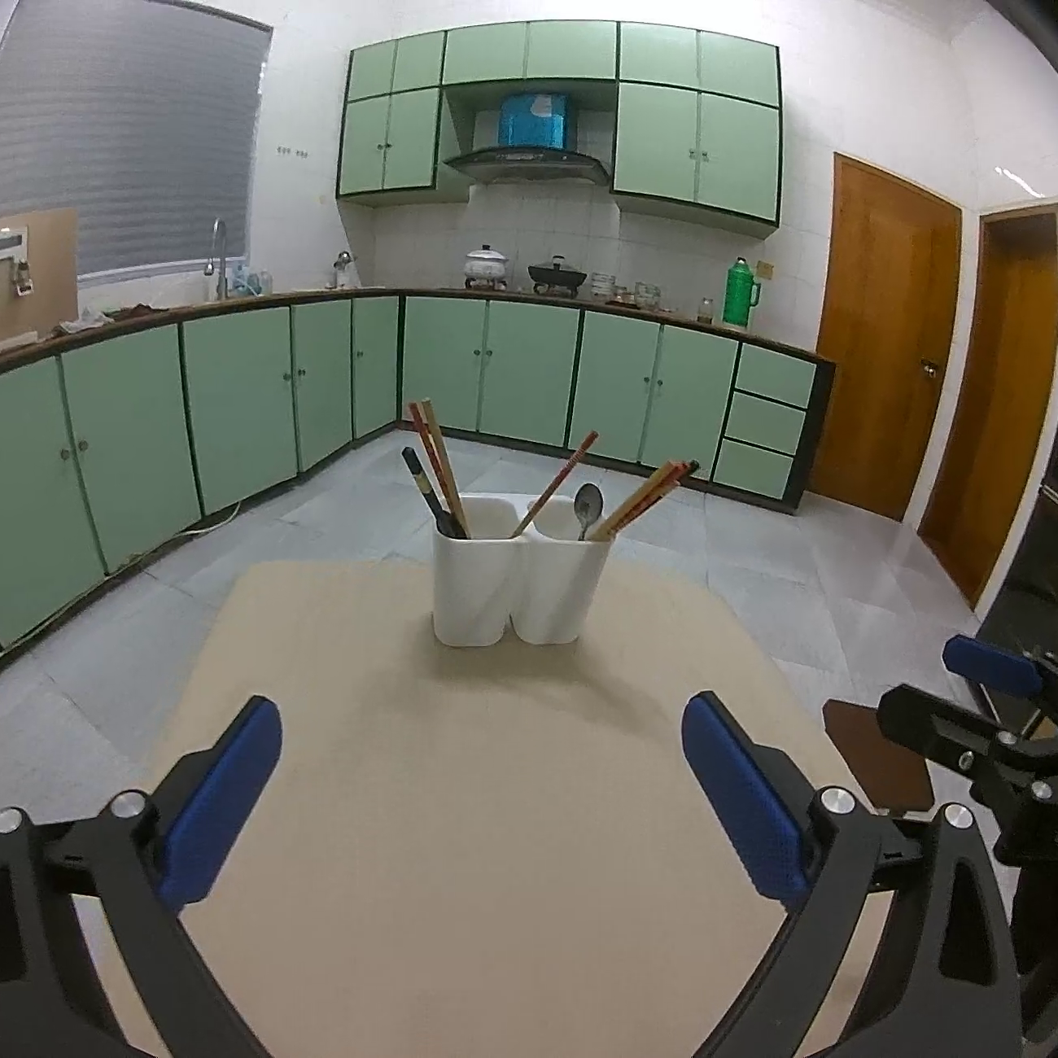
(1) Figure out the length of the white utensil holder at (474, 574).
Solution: 13.6cm
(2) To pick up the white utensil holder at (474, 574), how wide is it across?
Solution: 7.2cm
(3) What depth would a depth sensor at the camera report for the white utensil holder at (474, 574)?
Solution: 40.2cm
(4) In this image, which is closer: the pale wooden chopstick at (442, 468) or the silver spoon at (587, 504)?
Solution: the pale wooden chopstick
